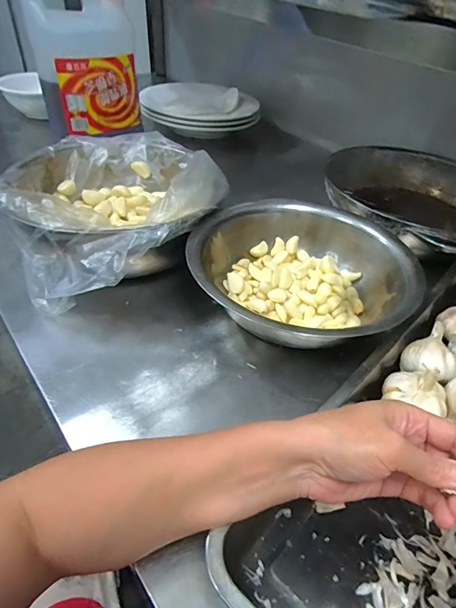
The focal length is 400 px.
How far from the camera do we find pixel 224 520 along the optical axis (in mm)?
271

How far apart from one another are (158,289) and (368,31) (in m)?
0.983

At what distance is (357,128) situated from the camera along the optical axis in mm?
1192

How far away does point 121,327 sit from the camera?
502 mm

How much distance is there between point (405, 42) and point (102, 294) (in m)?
1.052

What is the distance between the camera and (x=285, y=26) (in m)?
1.124

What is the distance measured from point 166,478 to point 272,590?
0.120 meters

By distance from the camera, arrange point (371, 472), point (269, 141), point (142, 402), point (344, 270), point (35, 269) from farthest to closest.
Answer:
point (269, 141) > point (344, 270) > point (35, 269) > point (142, 402) > point (371, 472)

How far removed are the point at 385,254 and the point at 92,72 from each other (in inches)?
25.37

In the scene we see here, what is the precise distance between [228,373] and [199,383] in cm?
3.5

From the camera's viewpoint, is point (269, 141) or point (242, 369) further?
point (269, 141)

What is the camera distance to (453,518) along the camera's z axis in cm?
23.3

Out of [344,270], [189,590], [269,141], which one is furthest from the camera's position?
[269,141]

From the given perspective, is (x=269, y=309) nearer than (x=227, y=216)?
Yes

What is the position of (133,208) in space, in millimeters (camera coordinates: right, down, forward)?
(-138, -139, 598)

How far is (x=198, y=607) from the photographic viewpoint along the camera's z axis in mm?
284

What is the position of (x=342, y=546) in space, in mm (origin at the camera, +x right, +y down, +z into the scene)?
(93, 197, 312)

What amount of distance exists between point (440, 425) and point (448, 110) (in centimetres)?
96.5

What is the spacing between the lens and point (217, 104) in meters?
1.106

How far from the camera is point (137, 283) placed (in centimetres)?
57.2

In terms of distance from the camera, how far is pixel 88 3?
2.536ft

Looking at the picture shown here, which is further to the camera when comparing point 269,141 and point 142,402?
point 269,141

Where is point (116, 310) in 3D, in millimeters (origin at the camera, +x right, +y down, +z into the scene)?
(-145, 10, 525)
